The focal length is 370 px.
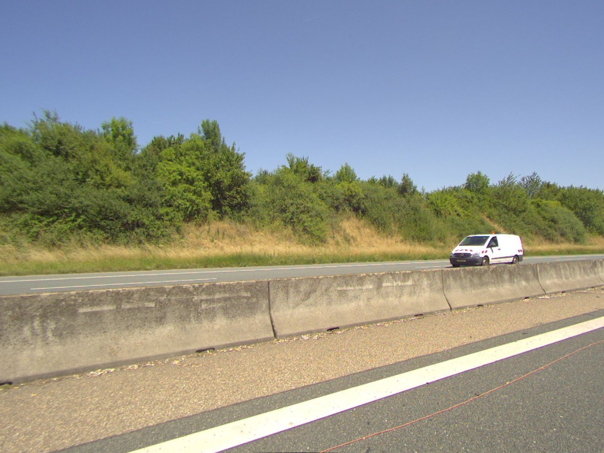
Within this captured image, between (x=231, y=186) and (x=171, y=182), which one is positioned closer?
(x=171, y=182)

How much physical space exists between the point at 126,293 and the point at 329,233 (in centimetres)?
2572

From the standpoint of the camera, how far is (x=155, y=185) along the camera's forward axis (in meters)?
27.4

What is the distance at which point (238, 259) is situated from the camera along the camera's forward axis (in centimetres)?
2293

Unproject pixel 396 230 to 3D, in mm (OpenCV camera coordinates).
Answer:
(9925, 406, 39296)

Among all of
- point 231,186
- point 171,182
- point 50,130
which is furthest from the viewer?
point 231,186

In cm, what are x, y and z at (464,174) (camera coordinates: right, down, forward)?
(2397, -738, 5492)

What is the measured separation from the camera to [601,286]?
10.7 meters

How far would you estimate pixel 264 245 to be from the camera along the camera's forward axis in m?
24.8

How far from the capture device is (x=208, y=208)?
29.5m

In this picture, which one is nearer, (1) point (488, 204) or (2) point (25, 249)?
(2) point (25, 249)

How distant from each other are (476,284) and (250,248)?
17673mm

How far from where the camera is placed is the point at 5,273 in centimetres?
1610

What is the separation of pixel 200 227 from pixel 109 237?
6675 millimetres

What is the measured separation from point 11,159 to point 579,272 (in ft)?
94.5

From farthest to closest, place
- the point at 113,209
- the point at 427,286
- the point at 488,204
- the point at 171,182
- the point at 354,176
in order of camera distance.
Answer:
the point at 488,204 > the point at 354,176 > the point at 171,182 > the point at 113,209 > the point at 427,286

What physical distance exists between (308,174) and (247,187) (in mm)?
14860

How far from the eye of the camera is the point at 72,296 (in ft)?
29.6

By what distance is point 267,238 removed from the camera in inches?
1168

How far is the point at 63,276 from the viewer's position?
14.5 m

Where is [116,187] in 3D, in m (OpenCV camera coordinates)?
(-12.32, -2.49, 24.67)

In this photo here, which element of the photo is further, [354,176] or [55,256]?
[354,176]

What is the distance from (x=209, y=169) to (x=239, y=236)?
6010 mm
